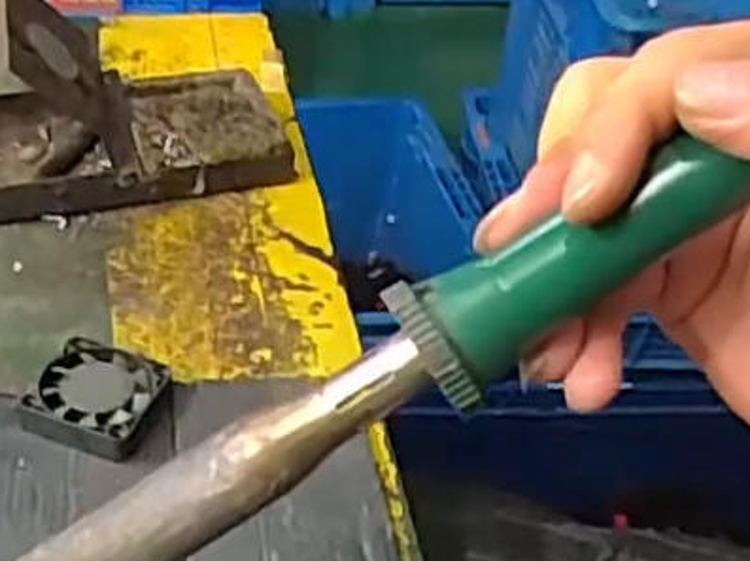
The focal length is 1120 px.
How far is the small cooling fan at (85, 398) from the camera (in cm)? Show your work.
Opposite edges: (39, 376), (152, 418)
Physical span ≈ 4.1 cm
Span in pixels = sqrt((152 - 39)^2 + (418 - 376)^2) = 121 px
Depth = focal length * physical span / span in pixels = 1120 * 4.1 / 121 = 38.0 cm
